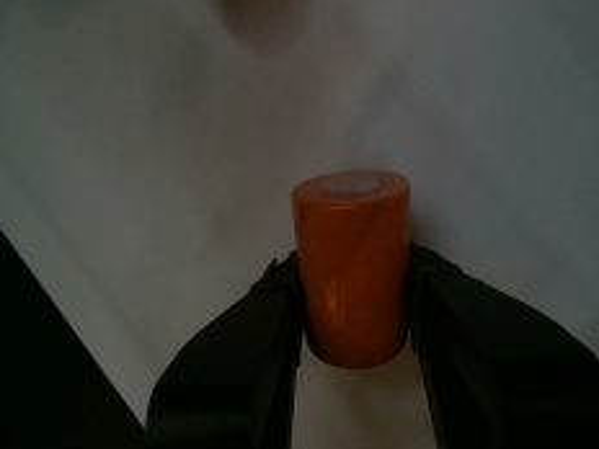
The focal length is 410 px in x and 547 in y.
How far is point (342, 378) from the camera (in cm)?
16.8
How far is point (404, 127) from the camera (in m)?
0.148
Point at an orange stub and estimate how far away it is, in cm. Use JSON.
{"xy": [352, 228], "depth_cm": 10.1}
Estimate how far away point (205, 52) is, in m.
0.168
